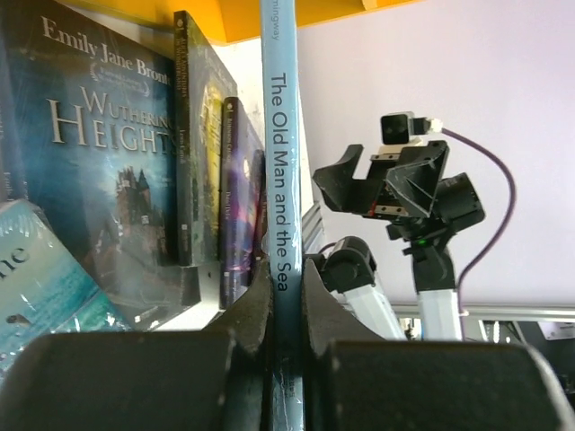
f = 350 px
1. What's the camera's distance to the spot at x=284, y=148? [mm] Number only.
114
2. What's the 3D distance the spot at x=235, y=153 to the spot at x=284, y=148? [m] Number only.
0.250
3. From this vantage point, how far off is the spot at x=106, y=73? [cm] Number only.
23.1
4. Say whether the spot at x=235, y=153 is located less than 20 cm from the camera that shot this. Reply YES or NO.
NO
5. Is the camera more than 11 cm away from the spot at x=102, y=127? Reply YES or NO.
YES
